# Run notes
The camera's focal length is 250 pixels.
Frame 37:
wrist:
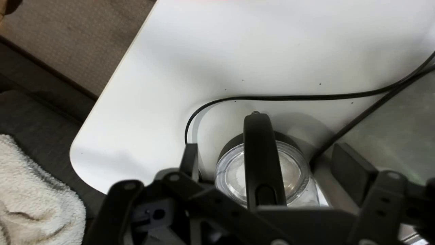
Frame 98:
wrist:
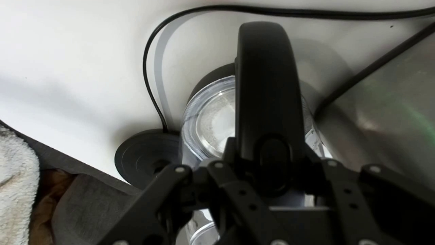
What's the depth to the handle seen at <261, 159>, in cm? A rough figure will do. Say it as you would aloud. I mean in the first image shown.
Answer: Twenty-five centimetres.
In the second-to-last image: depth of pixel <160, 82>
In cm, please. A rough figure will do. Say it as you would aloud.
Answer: Thirty-seven centimetres.
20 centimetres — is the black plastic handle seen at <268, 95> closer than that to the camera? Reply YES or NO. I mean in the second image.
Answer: YES.
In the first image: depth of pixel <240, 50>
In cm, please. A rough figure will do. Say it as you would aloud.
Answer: Thirty-four centimetres.
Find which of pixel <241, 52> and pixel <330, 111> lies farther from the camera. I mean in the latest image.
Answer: Pixel <330, 111>.
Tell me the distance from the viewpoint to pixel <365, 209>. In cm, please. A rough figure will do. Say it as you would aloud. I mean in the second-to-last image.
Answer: Nine centimetres.
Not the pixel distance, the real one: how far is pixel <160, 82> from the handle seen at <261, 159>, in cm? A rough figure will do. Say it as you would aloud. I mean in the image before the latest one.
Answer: Twenty centimetres.
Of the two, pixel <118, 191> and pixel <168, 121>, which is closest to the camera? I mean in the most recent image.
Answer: Pixel <168, 121>.
